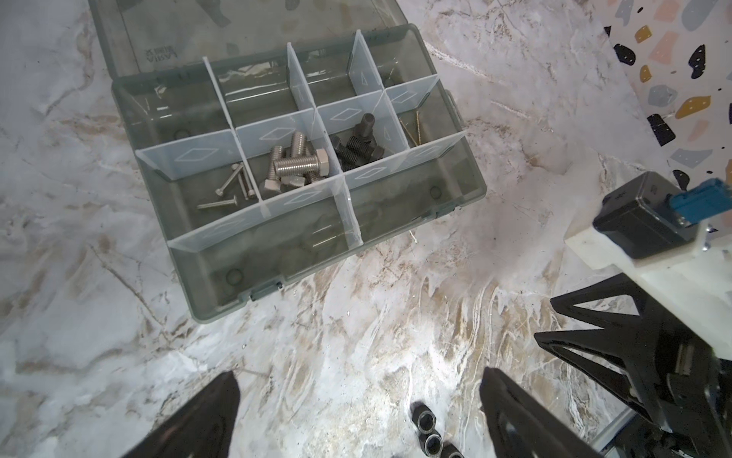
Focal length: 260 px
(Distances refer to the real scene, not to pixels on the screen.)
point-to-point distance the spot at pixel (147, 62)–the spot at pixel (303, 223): 19.8 centimeters
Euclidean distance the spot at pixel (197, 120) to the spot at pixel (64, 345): 21.5 centimeters
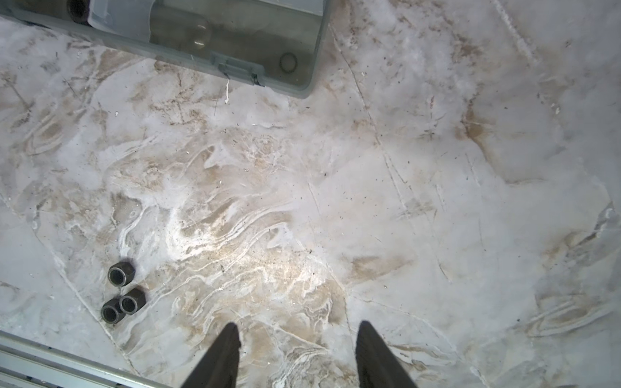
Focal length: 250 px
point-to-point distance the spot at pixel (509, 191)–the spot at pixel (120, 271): 36.9 centimeters
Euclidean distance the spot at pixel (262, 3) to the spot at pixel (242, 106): 7.9 centimeters
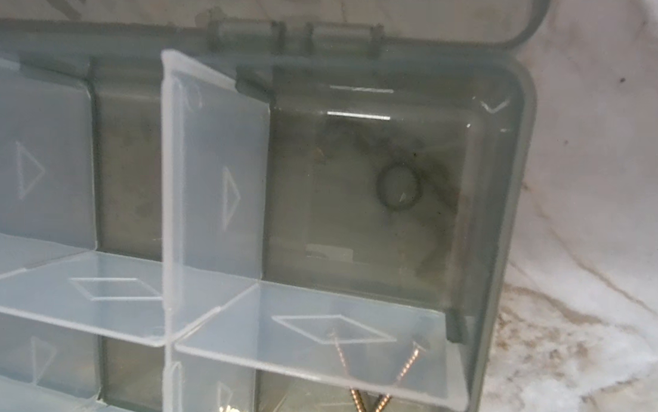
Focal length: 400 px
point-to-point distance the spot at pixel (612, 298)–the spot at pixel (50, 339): 19.3 centimeters
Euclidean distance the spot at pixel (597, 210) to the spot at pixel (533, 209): 1.8 centimeters
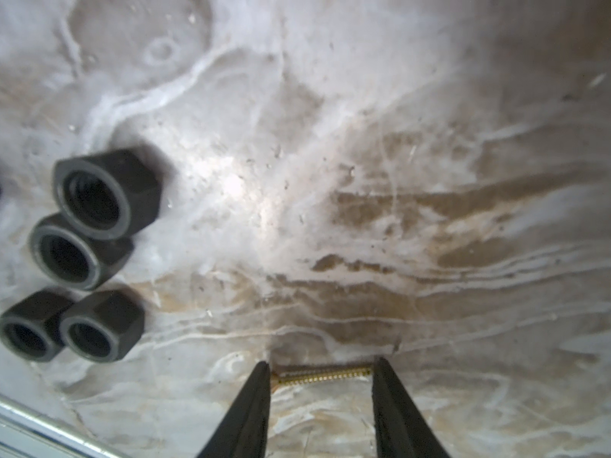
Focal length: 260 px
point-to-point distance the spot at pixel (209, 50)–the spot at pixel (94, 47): 2.9 centimeters
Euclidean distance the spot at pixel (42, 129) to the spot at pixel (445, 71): 10.6 centimeters
